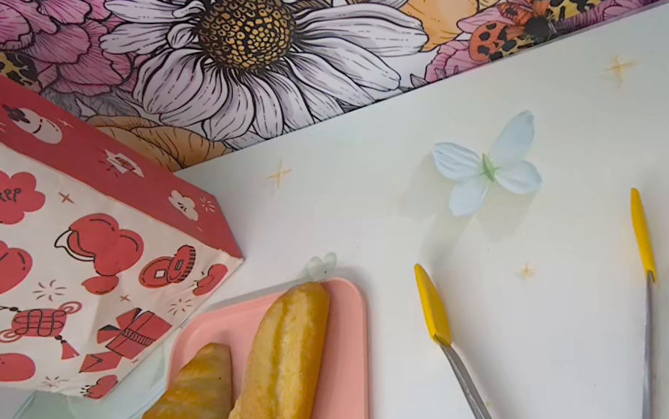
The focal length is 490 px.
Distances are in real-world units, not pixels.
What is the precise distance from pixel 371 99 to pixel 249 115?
0.463 ft

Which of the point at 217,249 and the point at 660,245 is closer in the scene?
the point at 660,245

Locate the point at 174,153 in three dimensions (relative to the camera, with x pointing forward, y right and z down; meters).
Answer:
(0.678, -0.182, -0.063)

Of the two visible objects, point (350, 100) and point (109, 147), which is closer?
point (109, 147)

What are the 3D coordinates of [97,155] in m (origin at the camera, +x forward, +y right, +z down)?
(0.506, -0.197, -0.045)

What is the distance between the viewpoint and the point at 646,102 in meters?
0.37

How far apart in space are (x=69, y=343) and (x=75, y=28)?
27.0cm

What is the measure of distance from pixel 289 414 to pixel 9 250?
0.24 meters

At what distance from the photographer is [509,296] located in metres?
0.38

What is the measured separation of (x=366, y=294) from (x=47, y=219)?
25.4 cm

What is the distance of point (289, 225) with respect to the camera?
0.56 m

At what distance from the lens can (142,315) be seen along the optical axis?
0.56 meters

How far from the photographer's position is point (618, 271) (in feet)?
1.10

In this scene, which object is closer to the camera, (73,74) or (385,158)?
(385,158)

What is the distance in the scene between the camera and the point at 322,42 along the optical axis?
511mm

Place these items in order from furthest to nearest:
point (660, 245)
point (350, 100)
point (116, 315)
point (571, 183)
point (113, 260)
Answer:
point (350, 100), point (116, 315), point (113, 260), point (571, 183), point (660, 245)

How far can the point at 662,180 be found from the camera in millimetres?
340

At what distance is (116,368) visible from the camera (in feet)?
1.94

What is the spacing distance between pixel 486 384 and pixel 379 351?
0.10 metres

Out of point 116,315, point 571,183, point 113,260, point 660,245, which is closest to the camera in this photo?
point 660,245

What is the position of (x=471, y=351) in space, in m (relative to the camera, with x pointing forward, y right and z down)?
(0.382, 0.111, 0.107)

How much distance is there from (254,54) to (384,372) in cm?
31.8

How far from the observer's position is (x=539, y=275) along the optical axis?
372mm
